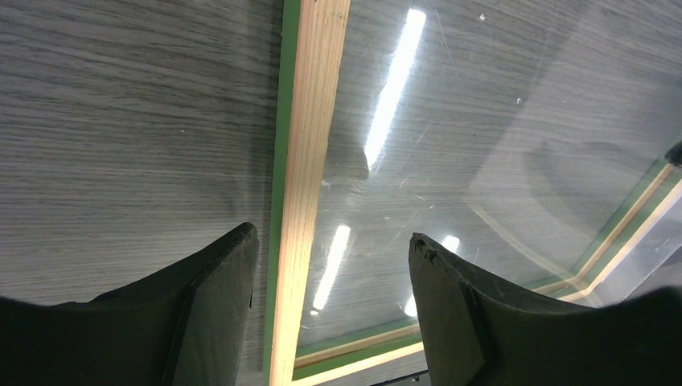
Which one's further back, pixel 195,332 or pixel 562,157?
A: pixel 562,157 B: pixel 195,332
A
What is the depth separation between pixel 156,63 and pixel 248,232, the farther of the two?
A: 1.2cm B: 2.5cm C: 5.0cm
B
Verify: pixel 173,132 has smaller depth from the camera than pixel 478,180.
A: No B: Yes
B
